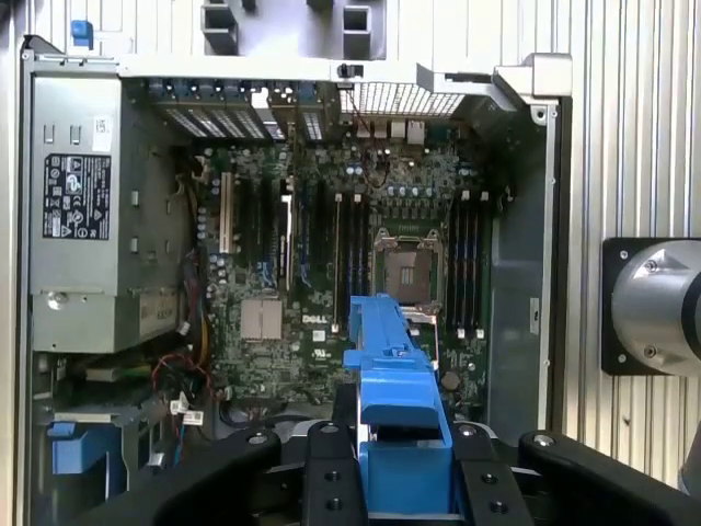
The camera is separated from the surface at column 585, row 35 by 0.501 m.
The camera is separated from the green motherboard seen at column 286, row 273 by 0.407 m.
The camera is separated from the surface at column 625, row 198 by 0.506 m.
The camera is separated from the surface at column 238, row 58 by 0.323 m.
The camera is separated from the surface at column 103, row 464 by 0.411 m.
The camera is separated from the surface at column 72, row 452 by 0.337 m.
